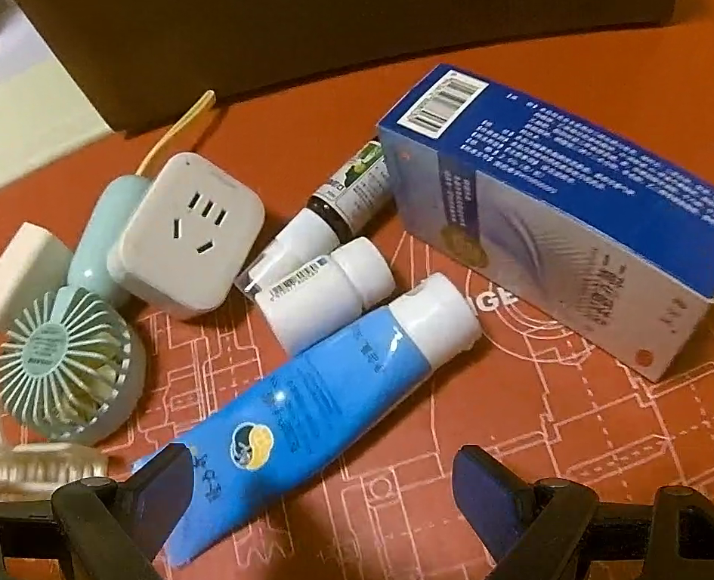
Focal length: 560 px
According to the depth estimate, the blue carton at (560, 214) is 14.9 cm from the camera.
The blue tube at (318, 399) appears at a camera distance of 18.4 cm.
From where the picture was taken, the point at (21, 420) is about 19.0 cm away.
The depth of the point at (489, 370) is 19.6 cm.
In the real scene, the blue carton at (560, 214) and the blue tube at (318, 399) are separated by 9.6 cm, point to point.
